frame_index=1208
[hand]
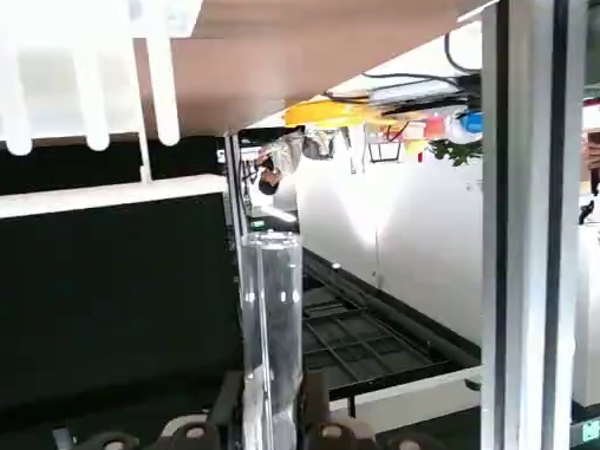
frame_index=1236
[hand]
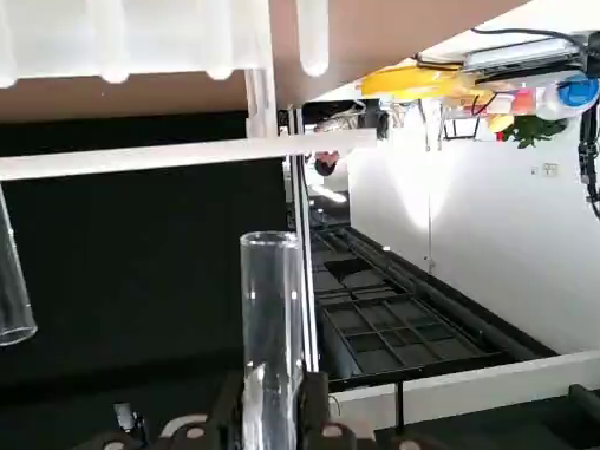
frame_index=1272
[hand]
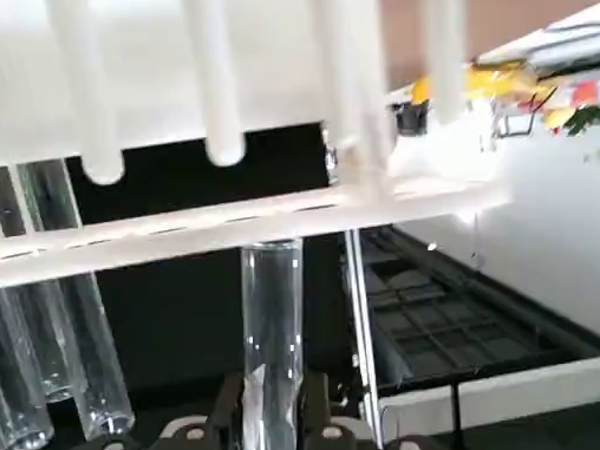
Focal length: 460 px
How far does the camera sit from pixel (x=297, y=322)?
0.141 meters
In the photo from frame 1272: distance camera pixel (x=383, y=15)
0.290 meters
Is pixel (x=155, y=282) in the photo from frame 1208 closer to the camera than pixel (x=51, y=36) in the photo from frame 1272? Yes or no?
no
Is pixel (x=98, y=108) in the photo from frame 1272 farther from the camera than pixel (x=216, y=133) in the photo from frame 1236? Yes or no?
no
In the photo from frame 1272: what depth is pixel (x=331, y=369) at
1.424 meters
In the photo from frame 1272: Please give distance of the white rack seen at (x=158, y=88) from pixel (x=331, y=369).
1.383 meters
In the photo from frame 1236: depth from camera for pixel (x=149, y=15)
0.154 meters
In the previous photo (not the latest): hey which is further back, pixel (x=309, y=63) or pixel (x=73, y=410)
pixel (x=73, y=410)
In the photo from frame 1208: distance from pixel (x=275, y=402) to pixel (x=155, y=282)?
1.327 meters
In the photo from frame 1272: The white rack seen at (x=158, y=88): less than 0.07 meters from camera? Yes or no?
no
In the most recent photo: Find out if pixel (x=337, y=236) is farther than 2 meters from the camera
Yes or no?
no
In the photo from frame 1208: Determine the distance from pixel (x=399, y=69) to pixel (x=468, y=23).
0.207 meters
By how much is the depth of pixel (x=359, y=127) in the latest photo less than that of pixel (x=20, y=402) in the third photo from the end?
1.191 meters
